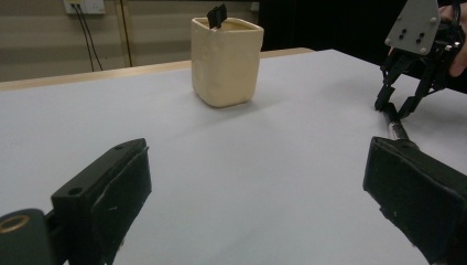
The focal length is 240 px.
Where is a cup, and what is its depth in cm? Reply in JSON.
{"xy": [226, 61], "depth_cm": 30.5}
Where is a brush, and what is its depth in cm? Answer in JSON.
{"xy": [393, 129], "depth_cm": 33.0}
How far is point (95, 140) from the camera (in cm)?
26.6
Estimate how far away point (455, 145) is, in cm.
32.7
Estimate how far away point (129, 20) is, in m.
1.327
